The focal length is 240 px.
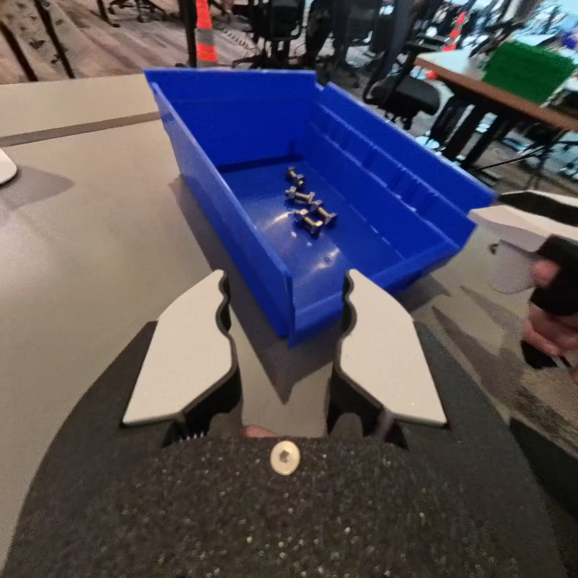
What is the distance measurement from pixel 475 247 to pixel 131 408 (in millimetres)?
412

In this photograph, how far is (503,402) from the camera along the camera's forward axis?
21.2 cm

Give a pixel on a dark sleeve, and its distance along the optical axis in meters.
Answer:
[553, 300], 0.175 meters

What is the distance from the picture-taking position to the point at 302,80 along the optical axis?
0.31m

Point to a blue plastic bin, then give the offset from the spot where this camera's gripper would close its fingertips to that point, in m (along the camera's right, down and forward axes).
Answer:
(244, 130), offset (-0.058, -0.200, 0.178)

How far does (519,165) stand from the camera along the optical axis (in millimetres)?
2470

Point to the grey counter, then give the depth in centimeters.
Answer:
(94, 250), 23.1 centimeters

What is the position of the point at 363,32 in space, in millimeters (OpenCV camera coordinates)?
(824, -2840, 2681)

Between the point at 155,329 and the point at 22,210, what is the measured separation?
0.29 meters

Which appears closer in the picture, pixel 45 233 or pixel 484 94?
pixel 45 233

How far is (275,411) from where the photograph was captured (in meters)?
0.18

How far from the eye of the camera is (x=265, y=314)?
21.4 cm

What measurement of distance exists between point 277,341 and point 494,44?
2105mm

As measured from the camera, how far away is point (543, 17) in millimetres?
4055

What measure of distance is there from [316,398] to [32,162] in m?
0.41

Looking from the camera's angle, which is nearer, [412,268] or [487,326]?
[412,268]

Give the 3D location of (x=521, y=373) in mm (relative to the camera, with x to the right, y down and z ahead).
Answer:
(222, 80, 231)

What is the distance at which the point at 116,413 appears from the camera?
0.198ft

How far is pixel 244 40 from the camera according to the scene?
123.41 inches
